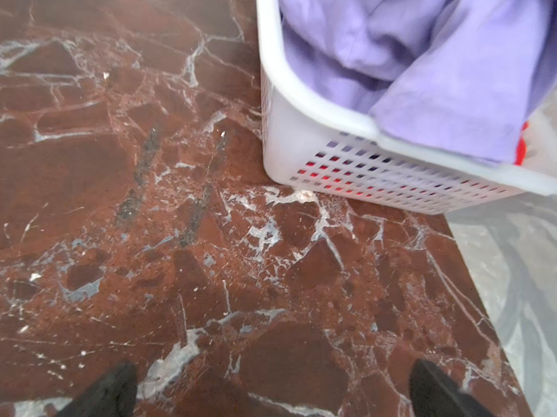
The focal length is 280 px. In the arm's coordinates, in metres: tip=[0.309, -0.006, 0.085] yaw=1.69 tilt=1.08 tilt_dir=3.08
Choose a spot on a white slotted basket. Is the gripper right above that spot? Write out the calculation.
White slotted basket: at (271, 72)
Where the gripper would land: (222, 387)
Error right in the image ≈ -0.008 m, after correcting for the viewing angle (in raw pixels, the point is right of the landing spot)
Error up in the image ≈ 0.117 m
Image right, in the arm's axes = (cos(yaw), sin(yaw)) = (cos(1.69), sin(1.69)) = (-0.119, 0.993)
Image up, in the arm's axes = (-sin(yaw), cos(yaw)) = (-0.993, -0.119)
Move = error right × image right + error up × image up = -0.008 × (-0.119, 0.993) + 0.117 × (-0.993, -0.119) = (-0.115, -0.022) m
Target = tip + move = (0.309, -0.006) + (-0.115, -0.022) = (0.194, -0.028) m
Distance to move = √((-0.115)² + (-0.022)²) = 0.117 m
Lined up (within 0.02 m)? 0.117 ≥ 0.02, so no
